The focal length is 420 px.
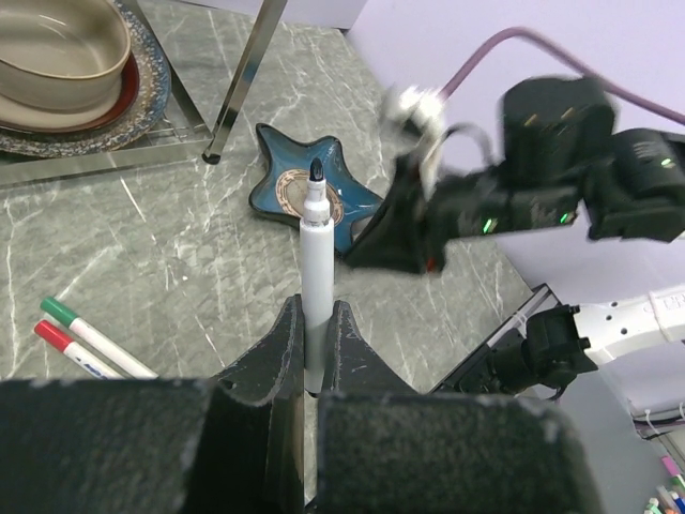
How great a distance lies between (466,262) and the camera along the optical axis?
728 millimetres

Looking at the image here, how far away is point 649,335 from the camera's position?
0.457m

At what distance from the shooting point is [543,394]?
645 mm

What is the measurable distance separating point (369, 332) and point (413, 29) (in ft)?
2.185

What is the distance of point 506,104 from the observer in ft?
0.951

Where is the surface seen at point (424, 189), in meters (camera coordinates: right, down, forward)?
(0.068, -0.057, 0.340)

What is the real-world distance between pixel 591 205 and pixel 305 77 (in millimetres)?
581

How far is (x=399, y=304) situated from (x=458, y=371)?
123mm

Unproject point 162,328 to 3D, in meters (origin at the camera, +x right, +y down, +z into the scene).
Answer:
(-0.173, 0.066, 0.404)

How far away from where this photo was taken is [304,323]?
0.382ft

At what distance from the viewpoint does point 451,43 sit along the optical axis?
32.20 inches

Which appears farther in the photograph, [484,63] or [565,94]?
[484,63]

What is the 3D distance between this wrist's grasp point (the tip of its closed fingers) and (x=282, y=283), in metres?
0.361

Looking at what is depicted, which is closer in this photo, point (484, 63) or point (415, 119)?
point (415, 119)

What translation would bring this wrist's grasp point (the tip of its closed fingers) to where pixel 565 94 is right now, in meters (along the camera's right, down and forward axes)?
(0.156, -0.128, 0.128)

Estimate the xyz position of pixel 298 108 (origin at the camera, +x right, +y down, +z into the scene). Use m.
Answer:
(-0.072, -0.252, 0.697)

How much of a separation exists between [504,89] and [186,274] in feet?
2.183

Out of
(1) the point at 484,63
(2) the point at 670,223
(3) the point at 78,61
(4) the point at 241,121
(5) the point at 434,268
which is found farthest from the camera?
(1) the point at 484,63

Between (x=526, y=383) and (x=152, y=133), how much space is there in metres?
0.587

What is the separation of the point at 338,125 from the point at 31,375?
1.882 feet

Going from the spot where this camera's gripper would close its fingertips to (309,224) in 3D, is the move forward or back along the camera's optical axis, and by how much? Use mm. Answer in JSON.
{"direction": "back", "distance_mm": 40}

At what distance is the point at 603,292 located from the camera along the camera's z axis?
0.767 meters

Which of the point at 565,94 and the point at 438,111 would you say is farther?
the point at 438,111

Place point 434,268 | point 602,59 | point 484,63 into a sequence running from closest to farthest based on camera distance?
point 434,268 < point 602,59 < point 484,63

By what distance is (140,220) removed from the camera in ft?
1.472

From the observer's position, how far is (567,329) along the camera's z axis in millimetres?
517

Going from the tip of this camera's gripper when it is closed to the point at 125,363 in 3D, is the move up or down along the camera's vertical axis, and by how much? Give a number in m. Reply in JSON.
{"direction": "down", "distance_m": 0.073}
